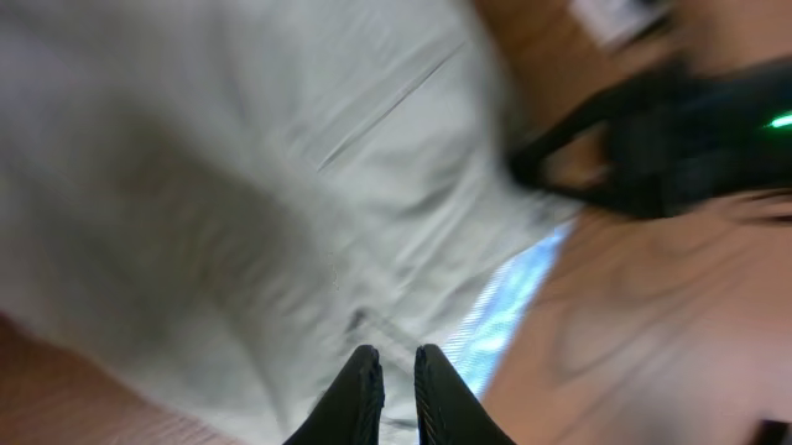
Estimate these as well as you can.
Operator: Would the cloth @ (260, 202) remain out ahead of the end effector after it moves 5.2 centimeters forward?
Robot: yes
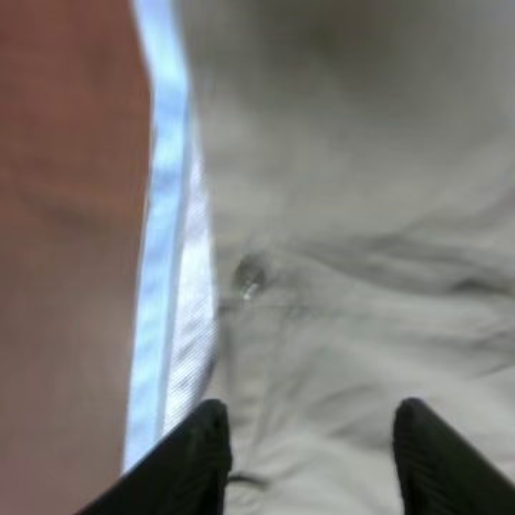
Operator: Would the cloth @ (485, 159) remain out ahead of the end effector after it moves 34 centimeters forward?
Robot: no
